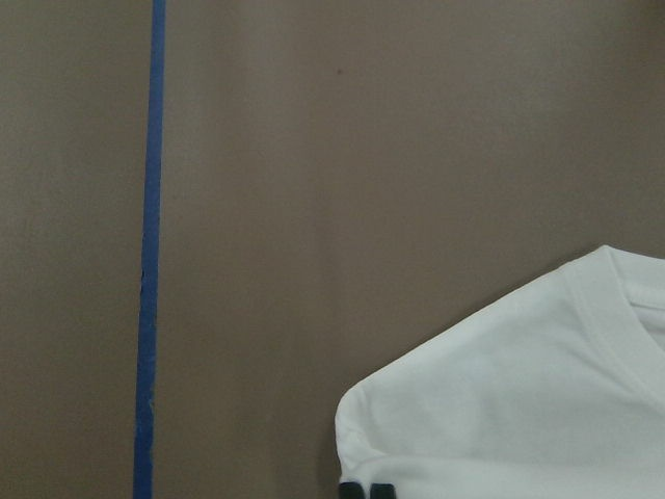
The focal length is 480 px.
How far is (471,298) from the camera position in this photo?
0.858ft

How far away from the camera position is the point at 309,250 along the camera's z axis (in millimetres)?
277

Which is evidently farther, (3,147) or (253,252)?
(3,147)

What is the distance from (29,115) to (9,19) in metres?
0.09

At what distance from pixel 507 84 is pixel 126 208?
0.25 metres

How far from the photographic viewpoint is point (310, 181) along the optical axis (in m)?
0.29

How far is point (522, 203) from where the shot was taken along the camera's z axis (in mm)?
275

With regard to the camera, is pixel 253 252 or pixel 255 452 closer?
pixel 255 452

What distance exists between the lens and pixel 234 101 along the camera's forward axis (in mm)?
310

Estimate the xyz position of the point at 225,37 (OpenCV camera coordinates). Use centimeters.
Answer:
(-7.2, -14.4, 32.5)

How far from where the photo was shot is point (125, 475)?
0.25 metres

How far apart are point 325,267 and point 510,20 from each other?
202 mm

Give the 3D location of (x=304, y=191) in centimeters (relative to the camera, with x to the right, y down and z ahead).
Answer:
(-1.7, -3.6, 28.8)

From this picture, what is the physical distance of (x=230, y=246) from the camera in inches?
11.09

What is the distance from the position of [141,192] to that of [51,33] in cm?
14.9

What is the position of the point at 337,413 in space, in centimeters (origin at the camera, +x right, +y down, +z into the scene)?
(0.2, 7.9, 23.7)

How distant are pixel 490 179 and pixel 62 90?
0.932 feet

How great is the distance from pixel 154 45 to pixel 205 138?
0.276 feet

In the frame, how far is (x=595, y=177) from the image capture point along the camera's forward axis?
0.28 metres

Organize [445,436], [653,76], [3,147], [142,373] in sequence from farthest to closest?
[3,147] → [653,76] → [142,373] → [445,436]

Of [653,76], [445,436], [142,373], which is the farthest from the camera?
[653,76]

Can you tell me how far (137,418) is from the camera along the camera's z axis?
0.844ft

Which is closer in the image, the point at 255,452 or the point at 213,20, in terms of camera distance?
the point at 255,452
